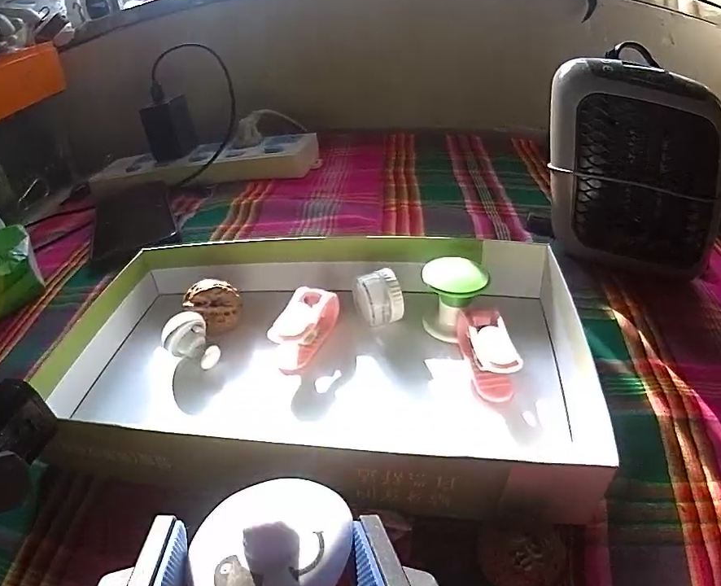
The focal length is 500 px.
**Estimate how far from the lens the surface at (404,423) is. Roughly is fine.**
Close to 21 cm.

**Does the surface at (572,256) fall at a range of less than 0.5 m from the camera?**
yes

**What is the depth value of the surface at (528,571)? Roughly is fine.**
Roughly 13 cm.

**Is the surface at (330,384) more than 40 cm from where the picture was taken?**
no

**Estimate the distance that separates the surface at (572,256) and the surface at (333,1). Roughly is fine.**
Looks like 41 cm.

